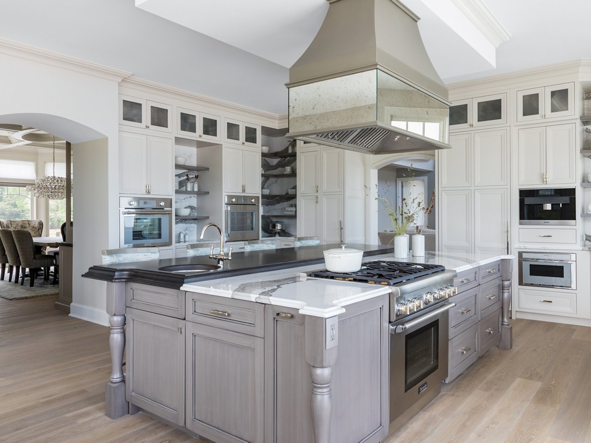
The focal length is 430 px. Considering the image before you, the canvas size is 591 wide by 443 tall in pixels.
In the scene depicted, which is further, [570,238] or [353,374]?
[570,238]

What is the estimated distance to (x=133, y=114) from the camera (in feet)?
16.7

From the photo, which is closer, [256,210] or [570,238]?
[570,238]

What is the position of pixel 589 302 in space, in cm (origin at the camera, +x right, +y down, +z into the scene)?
(311, 86, 449)

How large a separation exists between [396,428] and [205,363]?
1.08 m

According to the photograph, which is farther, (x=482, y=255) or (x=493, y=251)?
(x=493, y=251)

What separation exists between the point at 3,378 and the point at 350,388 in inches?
111

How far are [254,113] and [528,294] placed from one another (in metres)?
4.47

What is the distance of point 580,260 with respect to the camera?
14.8 feet

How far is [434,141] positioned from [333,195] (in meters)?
3.57

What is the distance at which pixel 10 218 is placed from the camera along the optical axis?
1014cm

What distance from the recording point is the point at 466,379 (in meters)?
3.16

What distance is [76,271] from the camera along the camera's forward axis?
206 inches

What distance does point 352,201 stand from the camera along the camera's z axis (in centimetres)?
646

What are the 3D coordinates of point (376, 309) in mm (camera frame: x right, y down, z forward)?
(394, 425, 2080)

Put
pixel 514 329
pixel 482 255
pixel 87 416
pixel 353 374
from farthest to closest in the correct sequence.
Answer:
1. pixel 514 329
2. pixel 482 255
3. pixel 87 416
4. pixel 353 374

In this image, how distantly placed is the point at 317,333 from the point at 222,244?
4.71 ft

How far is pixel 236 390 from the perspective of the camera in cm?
206

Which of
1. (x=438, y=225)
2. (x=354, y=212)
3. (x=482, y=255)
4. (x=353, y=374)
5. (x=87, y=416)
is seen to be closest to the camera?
(x=353, y=374)

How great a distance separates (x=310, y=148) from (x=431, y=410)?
4736mm

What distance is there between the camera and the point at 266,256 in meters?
3.28

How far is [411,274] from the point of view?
2.38m

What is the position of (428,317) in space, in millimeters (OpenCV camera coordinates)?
(749, 542, 2419)
